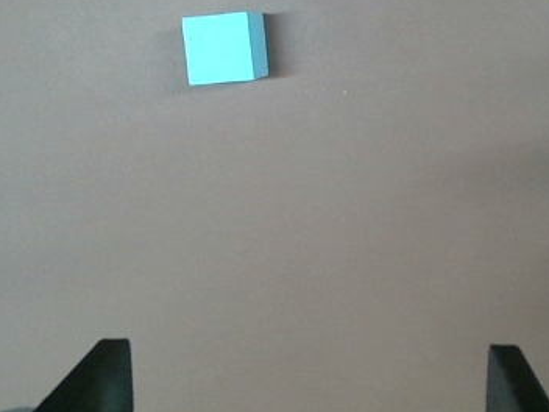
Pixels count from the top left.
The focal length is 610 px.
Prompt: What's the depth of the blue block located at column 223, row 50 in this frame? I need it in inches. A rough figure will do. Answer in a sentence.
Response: The range from the camera to the blue block located at column 223, row 50 is 21 inches.

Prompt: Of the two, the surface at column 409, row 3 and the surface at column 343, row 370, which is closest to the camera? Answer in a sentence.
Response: Measured from the camera, the closer of the surface at column 409, row 3 and the surface at column 343, row 370 is the surface at column 409, row 3.

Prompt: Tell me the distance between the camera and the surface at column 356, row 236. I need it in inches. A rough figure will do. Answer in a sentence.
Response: Along the camera's viewing axis, the surface at column 356, row 236 is 24 inches out.

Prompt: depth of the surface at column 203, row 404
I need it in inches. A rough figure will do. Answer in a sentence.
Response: The surface at column 203, row 404 is at a depth of 27 inches.

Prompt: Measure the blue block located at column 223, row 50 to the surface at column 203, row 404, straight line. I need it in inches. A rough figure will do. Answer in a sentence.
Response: The direct distance between the blue block located at column 223, row 50 and the surface at column 203, row 404 works out to 15 inches.

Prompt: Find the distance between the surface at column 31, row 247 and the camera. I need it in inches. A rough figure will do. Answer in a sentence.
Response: In this image, the depth of the surface at column 31, row 247 is roughly 27 inches.

